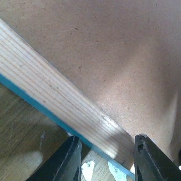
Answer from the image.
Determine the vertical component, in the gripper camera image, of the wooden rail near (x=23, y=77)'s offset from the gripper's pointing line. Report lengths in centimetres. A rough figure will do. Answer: 4 centimetres up
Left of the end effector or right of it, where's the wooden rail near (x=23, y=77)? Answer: Left
